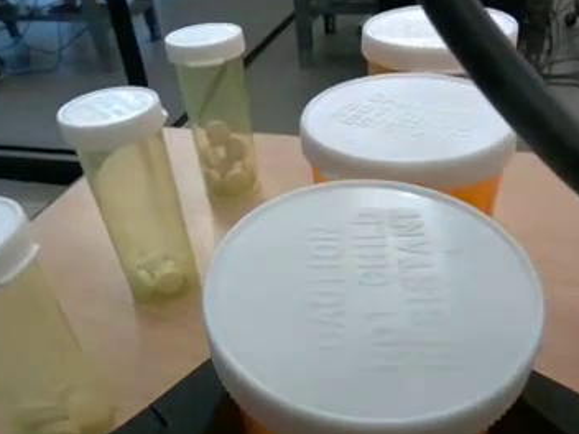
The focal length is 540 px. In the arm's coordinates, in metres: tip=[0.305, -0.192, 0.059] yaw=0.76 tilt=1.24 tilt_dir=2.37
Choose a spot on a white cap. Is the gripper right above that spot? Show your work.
White cap: pixel (372, 319)
Where the gripper would land: (368, 368)
Offset right in the picture ≈ 0.001 m
Offset up in the picture ≈ -0.025 m (measured in the arm's xy plane; from this camera angle, the point appears above the landing spot)
Picture right, in the arm's axes = (cos(yaw), sin(yaw)) = (cos(0.76), sin(0.76)) = (0.725, 0.689)
Picture up, in the arm's axes = (-sin(yaw), cos(yaw)) = (-0.689, 0.725)
Move = offset right × picture right + offset up × picture up = 0.001 × (0.725, 0.689) + (-0.025) × (-0.689, 0.725) = (0.018, -0.017) m
Goal = tip + move = (0.305, -0.192) + (0.018, -0.017) = (0.323, -0.209) m
Distance to move = √(0.018² + (-0.017)²) = 0.025 m
Lined up (within 0.02 m)? 0.025 ≥ 0.02, so no
